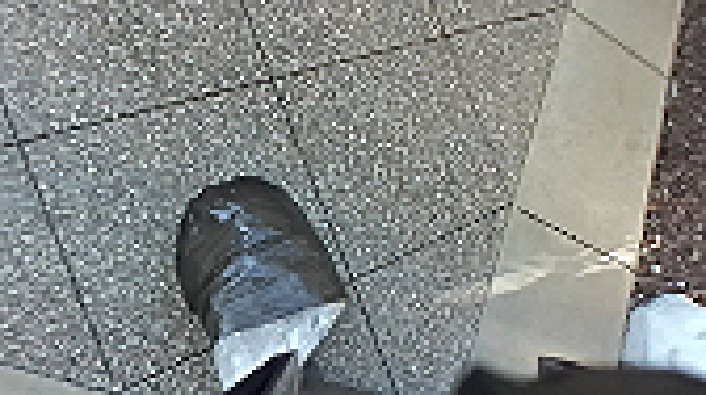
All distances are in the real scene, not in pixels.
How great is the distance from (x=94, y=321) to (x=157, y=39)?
2.173 feet

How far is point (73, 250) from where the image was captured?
31.91 inches

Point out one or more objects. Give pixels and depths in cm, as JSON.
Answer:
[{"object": "trash bag", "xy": [250, 245], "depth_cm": 67.1}, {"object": "paving", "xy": [409, 157], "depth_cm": 110.5}]

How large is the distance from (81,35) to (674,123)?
2083mm

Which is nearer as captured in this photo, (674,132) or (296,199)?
(296,199)

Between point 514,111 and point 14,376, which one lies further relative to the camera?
point 514,111

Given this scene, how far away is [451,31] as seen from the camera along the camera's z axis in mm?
1226

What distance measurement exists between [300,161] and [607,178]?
110.5cm

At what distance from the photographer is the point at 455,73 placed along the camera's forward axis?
1205 millimetres

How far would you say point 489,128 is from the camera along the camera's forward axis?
1215 mm

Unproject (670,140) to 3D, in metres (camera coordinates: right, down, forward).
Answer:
(1.296, -0.234, 1.554)

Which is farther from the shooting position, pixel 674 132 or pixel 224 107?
pixel 674 132

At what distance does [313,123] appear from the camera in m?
1.02

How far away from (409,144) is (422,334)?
1.743 feet

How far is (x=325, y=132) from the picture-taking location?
103.2cm

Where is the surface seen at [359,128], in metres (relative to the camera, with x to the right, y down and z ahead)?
(0.018, -0.195, 1.066)

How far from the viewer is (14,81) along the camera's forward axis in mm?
819

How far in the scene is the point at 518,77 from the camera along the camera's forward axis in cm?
129.0
